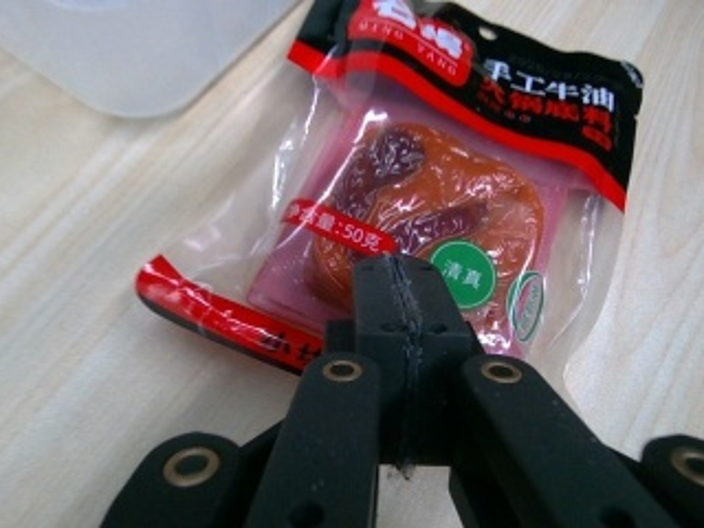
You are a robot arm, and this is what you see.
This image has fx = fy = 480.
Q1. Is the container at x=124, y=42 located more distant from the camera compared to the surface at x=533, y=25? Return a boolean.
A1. False

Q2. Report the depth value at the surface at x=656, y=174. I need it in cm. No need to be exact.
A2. 16 cm.

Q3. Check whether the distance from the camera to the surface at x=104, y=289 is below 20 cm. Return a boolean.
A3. True

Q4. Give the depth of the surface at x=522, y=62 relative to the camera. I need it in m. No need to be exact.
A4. 0.15 m.

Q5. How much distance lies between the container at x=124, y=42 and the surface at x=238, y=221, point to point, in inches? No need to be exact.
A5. 3 in.

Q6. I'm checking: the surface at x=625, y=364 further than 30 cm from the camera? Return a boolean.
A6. False

